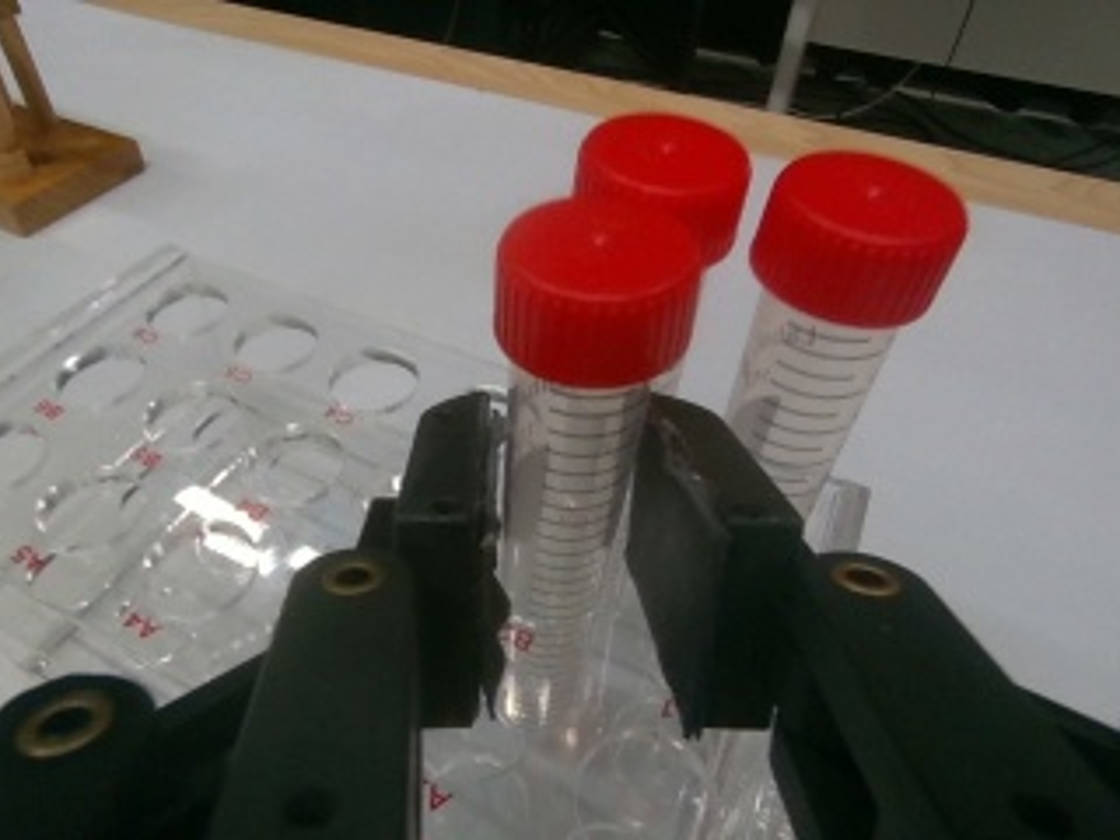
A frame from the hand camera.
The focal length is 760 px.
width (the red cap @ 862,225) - 1.9 cm
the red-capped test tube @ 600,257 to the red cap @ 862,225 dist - 3.4 cm
